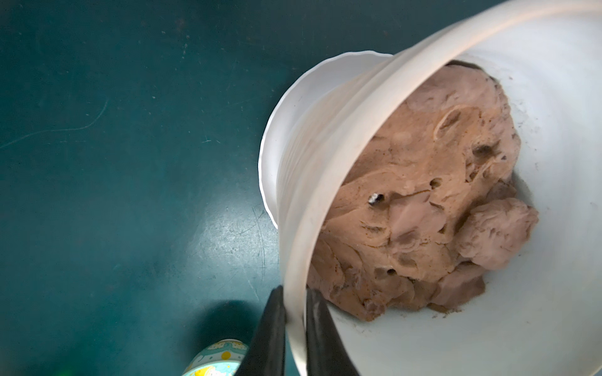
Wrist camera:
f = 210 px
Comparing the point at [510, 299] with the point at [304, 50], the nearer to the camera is the point at [510, 299].
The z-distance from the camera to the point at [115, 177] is 21 cm.
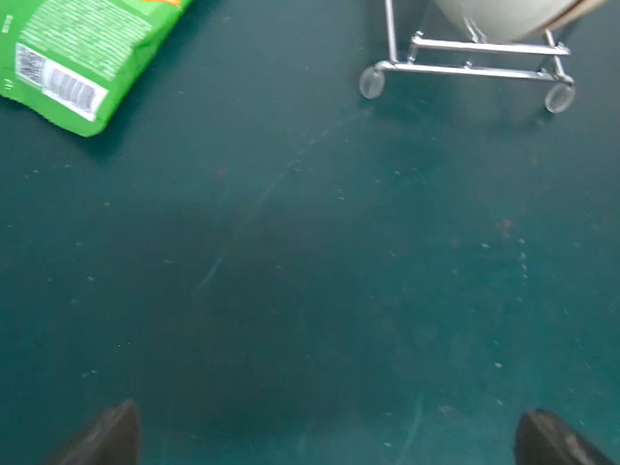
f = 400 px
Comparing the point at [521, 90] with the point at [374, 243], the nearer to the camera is the point at [374, 243].
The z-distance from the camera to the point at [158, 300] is 19 cm.
